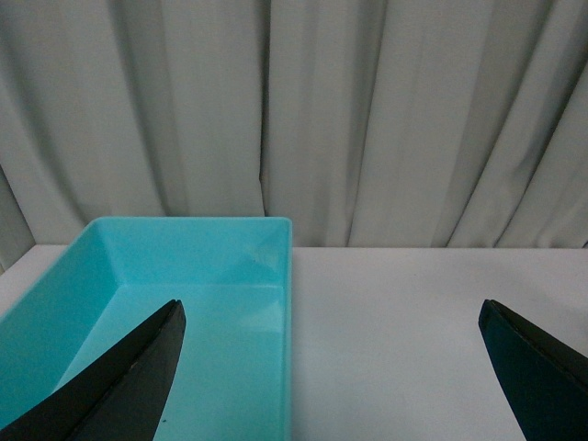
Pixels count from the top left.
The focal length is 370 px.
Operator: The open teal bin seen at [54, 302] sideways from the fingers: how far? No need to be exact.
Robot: left 25 cm
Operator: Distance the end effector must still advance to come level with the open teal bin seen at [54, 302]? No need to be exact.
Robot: 20 cm
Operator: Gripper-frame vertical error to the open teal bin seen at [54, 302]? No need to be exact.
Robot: down 18 cm
